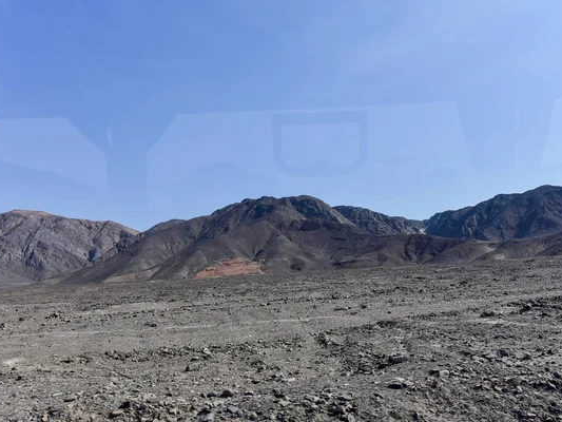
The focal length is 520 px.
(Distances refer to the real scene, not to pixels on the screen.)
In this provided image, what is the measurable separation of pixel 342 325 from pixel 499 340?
486cm

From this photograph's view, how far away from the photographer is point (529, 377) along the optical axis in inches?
278

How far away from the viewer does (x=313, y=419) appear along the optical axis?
19.8 ft

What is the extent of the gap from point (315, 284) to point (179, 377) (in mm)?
24174

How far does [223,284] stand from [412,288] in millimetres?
18437

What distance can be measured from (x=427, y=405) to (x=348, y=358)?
126 inches

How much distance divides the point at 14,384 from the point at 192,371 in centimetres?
281

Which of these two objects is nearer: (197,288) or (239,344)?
(239,344)

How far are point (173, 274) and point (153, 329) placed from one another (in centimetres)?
6452

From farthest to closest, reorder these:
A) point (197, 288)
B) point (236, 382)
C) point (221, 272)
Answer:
point (221, 272) → point (197, 288) → point (236, 382)

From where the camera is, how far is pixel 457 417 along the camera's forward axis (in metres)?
6.14

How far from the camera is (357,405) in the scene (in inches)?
250

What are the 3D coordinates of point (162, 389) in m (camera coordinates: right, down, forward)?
(-1.74, 2.64, 7.67)

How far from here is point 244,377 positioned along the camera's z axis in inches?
336

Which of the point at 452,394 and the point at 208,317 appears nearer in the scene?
the point at 452,394

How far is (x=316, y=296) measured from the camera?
23017mm

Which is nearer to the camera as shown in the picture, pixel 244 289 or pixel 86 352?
pixel 86 352

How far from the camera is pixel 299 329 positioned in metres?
13.6

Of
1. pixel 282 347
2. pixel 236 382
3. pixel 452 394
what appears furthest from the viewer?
pixel 282 347

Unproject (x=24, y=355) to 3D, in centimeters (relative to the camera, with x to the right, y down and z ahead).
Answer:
(-579, 326, 1176)

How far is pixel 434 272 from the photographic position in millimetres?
37803

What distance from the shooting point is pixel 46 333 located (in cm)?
1567

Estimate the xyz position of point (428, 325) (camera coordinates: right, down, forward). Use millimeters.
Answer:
(3668, 2845, 12841)
